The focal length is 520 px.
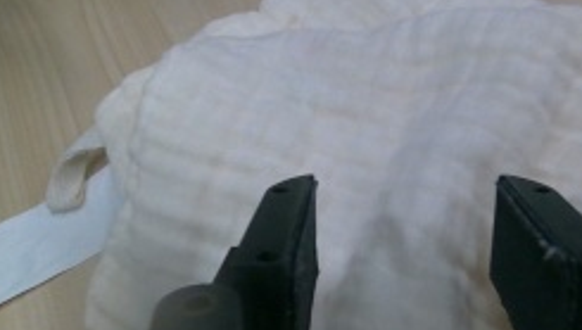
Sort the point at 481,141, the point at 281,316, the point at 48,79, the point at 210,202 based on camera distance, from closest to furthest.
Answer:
the point at 281,316, the point at 481,141, the point at 210,202, the point at 48,79

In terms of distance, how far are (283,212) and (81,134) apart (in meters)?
0.142

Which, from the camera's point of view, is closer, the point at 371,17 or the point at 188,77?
the point at 188,77

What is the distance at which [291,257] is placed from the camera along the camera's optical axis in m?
0.072

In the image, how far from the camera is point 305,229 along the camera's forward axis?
8.2 cm

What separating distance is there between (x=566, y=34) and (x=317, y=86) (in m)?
0.060

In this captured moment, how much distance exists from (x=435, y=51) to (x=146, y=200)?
0.253 feet

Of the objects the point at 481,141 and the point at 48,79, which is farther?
the point at 48,79

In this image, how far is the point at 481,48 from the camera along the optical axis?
116 mm

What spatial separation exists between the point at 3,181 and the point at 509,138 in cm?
17.8

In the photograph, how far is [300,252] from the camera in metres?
0.078

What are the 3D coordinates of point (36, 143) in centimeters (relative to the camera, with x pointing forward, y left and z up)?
(20.7, 9.4, 0.8)

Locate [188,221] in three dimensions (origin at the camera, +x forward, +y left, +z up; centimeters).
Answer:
(11.9, 2.2, -1.3)

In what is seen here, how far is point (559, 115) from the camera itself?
10.2 centimetres

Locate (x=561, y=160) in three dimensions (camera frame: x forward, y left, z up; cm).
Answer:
(9.7, -5.4, 0.1)

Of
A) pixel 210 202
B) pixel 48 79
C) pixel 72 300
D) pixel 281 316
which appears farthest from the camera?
pixel 48 79

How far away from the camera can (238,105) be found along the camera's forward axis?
13.1cm

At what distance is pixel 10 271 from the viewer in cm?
17.7

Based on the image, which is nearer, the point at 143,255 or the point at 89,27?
the point at 143,255

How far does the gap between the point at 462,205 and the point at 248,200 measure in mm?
48

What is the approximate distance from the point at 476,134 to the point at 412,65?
0.031 metres

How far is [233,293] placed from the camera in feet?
0.228

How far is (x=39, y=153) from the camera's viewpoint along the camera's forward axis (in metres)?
0.204
